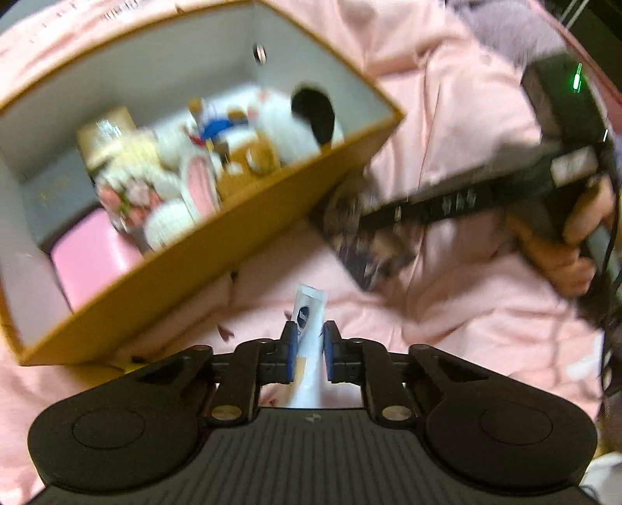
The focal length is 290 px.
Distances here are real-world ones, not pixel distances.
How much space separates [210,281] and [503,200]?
0.698 ft

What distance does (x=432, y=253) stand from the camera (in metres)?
0.25

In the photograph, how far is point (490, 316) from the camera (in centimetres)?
17.6

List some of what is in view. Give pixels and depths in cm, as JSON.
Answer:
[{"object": "plush toys", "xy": [218, 155], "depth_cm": 20.4}, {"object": "pink blanket", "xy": [447, 319], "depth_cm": 21.7}, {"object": "orange box", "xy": [218, 249], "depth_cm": 17.8}, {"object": "white tube", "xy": [309, 330], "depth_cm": 13.6}]

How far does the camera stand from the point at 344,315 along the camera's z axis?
0.25 metres

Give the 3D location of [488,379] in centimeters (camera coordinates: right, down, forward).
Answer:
(4.9, 3.3, 6.5)

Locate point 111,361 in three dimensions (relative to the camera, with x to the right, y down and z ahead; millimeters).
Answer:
(-163, 83, 184)

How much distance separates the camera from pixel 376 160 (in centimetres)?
26.5

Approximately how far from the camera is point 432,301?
0.797ft

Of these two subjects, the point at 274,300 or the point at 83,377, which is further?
the point at 274,300

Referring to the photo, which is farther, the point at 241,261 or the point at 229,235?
the point at 241,261

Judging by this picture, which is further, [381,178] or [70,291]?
[381,178]

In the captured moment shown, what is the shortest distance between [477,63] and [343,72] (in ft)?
0.52

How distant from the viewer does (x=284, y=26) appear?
0.706ft

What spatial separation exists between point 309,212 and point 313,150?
0.214 ft

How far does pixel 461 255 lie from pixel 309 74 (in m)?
0.22

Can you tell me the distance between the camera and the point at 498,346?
160mm

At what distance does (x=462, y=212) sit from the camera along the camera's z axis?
0.14m
